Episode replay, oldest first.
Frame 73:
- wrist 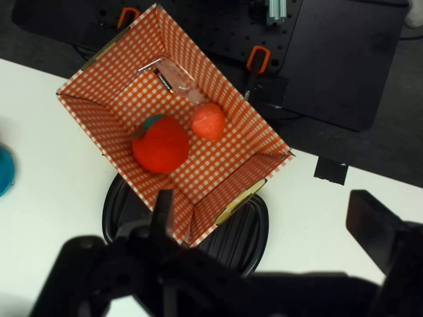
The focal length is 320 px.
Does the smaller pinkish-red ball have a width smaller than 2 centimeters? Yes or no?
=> no
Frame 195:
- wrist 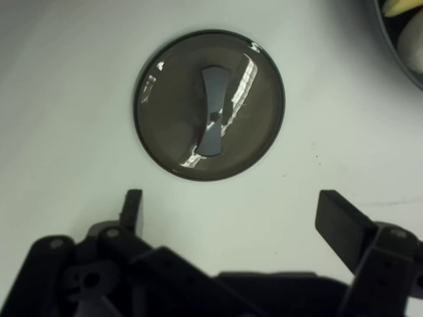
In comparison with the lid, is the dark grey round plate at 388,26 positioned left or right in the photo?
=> right
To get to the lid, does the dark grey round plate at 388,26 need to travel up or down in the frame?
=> down
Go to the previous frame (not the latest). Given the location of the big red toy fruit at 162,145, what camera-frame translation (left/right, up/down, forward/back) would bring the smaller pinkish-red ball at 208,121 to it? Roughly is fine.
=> left 6 centimeters, down 3 centimeters, back 2 centimeters
